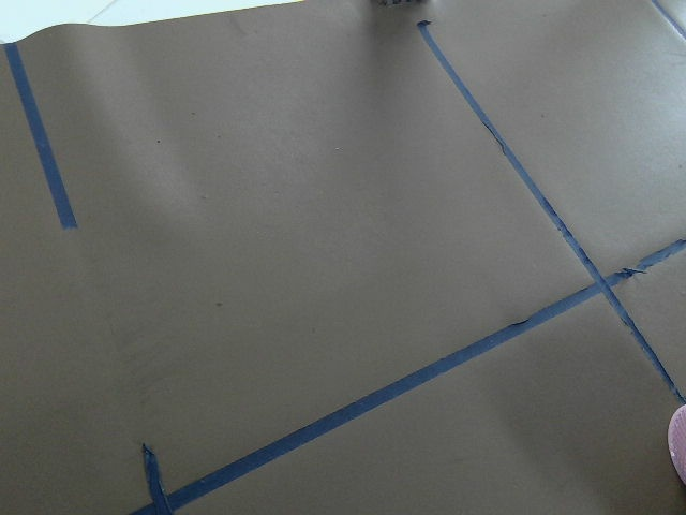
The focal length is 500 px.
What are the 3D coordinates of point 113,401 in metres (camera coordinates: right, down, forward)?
(-0.150, 0.092, 0.324)

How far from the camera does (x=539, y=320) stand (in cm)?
42.6

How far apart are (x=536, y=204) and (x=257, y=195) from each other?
0.267 meters

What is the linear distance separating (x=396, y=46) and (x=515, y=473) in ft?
1.400

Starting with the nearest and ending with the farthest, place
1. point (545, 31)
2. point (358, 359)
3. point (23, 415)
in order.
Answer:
point (23, 415) → point (358, 359) → point (545, 31)

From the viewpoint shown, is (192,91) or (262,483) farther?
(192,91)

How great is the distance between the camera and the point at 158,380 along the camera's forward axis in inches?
13.25

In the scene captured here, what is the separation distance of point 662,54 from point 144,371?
0.722 metres

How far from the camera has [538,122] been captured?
0.534 metres

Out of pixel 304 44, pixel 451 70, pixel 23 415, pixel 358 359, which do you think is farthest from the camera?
pixel 451 70

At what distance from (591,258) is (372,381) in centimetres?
25.1

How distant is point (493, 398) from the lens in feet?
1.265

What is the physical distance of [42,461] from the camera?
301mm

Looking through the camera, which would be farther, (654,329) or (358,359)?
(654,329)

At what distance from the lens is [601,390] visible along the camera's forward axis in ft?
1.346

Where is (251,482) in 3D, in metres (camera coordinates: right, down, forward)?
(-0.060, 0.143, 0.322)

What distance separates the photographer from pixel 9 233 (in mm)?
356

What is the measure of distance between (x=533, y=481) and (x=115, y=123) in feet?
1.418

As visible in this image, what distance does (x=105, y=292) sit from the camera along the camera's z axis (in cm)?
35.4

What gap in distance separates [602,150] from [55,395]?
55.5 cm

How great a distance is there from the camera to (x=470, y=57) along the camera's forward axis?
55.6 centimetres

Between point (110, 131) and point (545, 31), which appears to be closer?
point (110, 131)

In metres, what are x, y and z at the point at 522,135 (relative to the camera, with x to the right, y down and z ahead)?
(0.187, -0.130, 0.520)
